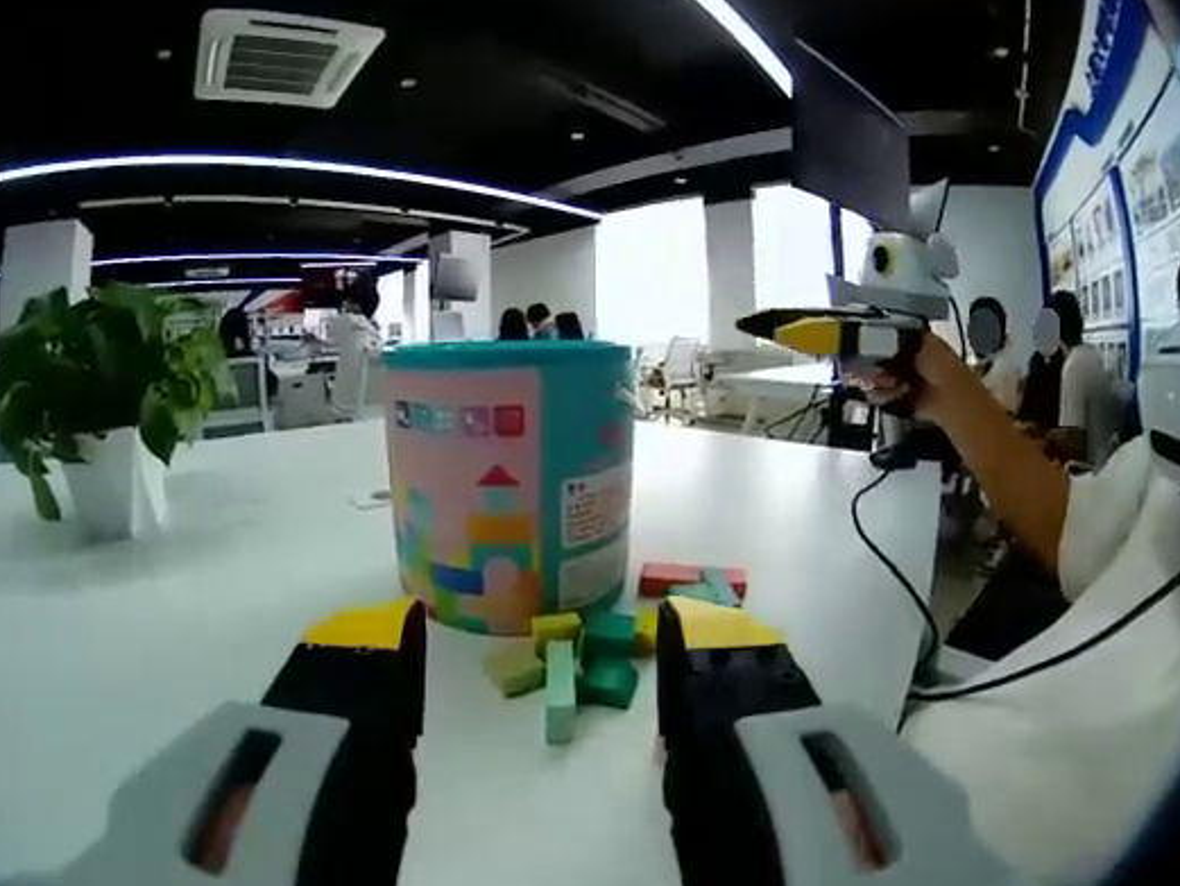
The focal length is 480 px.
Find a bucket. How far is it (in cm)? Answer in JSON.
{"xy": [510, 433], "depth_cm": 29.2}
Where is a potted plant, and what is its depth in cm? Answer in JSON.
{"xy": [143, 395], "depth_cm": 38.2}
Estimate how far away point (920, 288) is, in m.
0.269
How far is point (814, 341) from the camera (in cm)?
28.0
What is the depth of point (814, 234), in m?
4.081
